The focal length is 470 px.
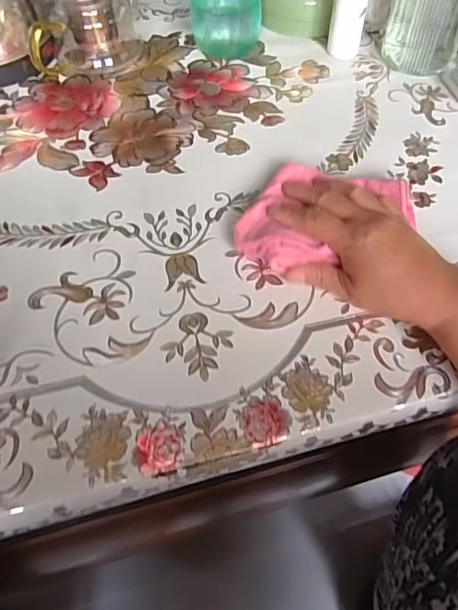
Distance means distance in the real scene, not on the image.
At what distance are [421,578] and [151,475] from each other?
9.13 inches

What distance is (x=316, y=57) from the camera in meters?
0.535

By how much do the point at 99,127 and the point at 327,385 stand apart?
34.7 cm

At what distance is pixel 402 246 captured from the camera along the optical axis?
33.7cm

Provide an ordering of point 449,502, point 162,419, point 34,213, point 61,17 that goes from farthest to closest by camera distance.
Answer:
1. point 61,17
2. point 34,213
3. point 449,502
4. point 162,419

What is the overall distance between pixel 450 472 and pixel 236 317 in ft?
0.692

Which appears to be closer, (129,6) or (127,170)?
(127,170)

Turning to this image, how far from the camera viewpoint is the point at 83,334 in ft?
1.202

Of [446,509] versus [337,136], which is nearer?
[446,509]

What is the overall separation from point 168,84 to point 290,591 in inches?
28.13

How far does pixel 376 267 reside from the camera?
33.3cm

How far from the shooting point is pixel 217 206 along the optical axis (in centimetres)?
42.6

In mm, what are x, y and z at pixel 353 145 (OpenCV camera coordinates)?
(127, -164, 460)

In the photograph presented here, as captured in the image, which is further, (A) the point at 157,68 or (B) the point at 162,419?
(A) the point at 157,68

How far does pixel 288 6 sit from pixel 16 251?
0.420 metres

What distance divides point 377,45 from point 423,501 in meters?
0.507

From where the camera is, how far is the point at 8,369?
35.5cm

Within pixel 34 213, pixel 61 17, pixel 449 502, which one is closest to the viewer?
pixel 449 502

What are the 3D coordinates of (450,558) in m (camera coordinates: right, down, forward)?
(0.164, 0.185, 0.352)

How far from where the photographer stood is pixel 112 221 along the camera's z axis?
419mm

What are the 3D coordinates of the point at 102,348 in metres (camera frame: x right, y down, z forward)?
(-0.093, 0.031, 0.360)

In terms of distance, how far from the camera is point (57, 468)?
0.319m

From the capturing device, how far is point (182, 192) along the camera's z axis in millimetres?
436
